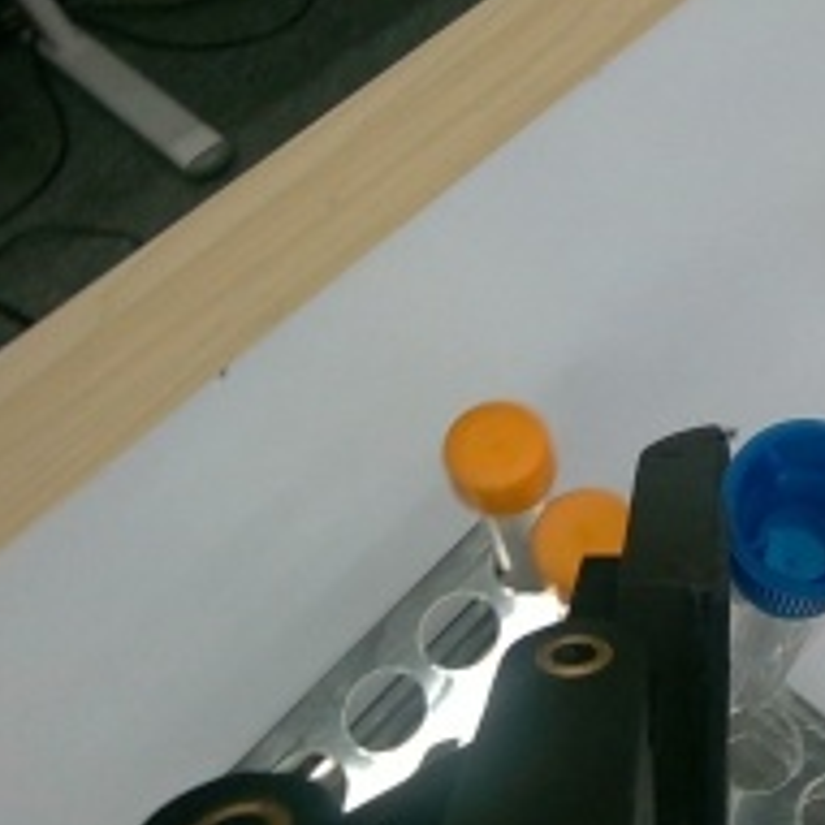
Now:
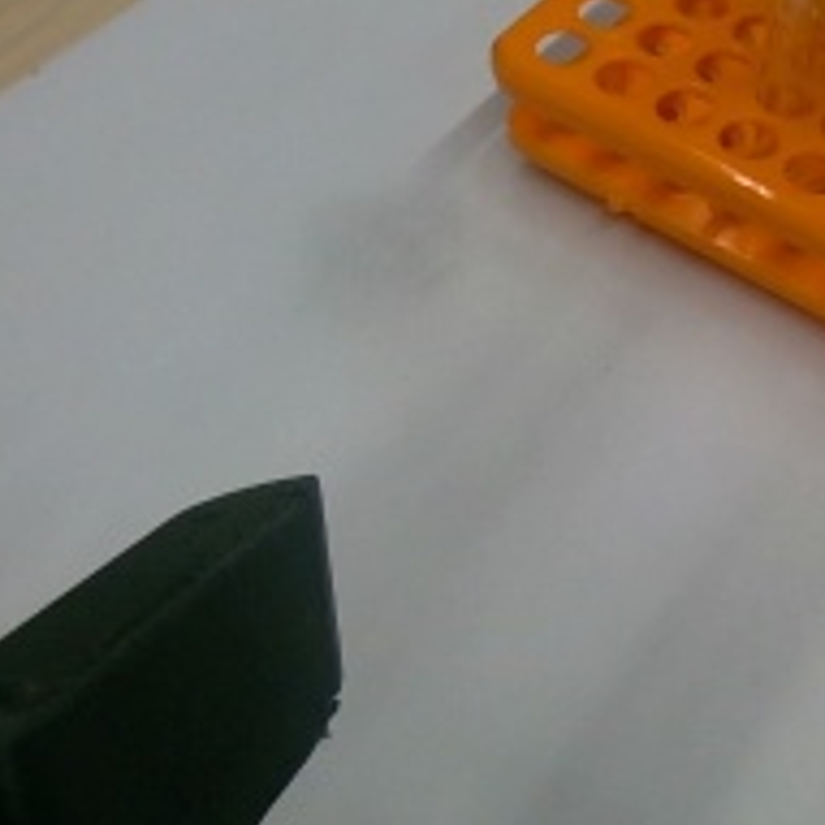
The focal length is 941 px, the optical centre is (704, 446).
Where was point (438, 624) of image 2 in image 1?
out of view
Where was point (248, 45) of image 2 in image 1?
[763, 56]
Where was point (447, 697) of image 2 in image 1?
out of view
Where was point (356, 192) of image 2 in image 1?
out of view
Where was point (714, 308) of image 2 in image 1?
out of view
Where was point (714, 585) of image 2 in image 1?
out of view
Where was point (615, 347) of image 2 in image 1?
out of view
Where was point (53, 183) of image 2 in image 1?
[625, 170]
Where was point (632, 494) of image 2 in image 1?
out of view
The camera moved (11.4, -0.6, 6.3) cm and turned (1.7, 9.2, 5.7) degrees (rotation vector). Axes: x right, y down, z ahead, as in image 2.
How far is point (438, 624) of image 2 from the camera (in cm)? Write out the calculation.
Match in image 1: out of view, so can't triangulate
Depth by eye ≈ 24.7 cm
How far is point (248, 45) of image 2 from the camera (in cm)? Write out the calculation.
Match in image 1: (763, 56)
Lens distortion: small
Corrected for the turn = (763, 56) rotated by (-1.7, -9.2, -5.7) degrees = (574, 90)
Disparity in x = 574 - 248 = 326 px
Pixels from centre = 574 - 704 = -130 px
Depth = (focal length · move right - pixels from centre · move ahead) / disparity = (941 · 11.4 - (-130) · 6.3) / 326 = (10727.4 - (-819)) / 326 = 11546.4 / 326 = 35.4 cm
